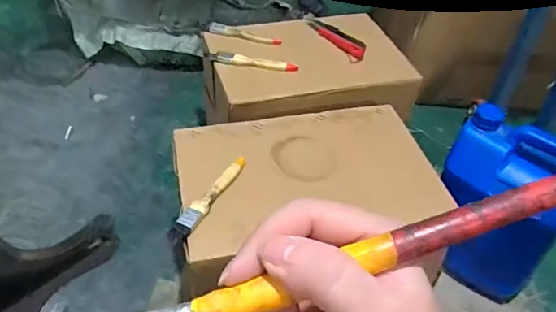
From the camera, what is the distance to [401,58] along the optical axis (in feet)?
2.886

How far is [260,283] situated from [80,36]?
119.0cm

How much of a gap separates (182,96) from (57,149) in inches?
12.01

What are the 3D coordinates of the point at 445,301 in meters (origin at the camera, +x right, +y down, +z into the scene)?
(0.290, 0.251, 0.839)

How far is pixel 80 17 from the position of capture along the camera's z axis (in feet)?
4.067

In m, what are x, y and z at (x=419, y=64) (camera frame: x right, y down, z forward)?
(0.312, -0.201, 1.067)

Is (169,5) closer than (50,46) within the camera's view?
Yes

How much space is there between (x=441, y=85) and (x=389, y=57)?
1.069 feet

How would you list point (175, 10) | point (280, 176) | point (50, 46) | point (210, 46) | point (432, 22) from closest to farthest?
point (280, 176) < point (210, 46) < point (432, 22) < point (175, 10) < point (50, 46)

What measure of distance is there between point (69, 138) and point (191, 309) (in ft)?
3.088

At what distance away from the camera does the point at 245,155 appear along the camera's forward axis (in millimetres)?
684

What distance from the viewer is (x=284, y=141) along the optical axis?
71.2cm

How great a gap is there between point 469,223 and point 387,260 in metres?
0.036

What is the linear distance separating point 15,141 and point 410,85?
0.811m

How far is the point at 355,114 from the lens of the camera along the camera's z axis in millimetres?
754

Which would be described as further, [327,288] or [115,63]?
[115,63]

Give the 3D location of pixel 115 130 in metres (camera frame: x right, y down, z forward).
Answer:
(-0.359, -0.056, 1.067)

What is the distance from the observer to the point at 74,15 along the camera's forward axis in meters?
1.248

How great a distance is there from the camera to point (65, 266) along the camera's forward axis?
10.96 inches

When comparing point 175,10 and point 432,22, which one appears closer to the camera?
point 432,22

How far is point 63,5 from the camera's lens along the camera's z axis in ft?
4.100

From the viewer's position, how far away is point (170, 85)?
119.3 cm

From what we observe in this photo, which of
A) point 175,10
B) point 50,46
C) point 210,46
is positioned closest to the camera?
point 210,46
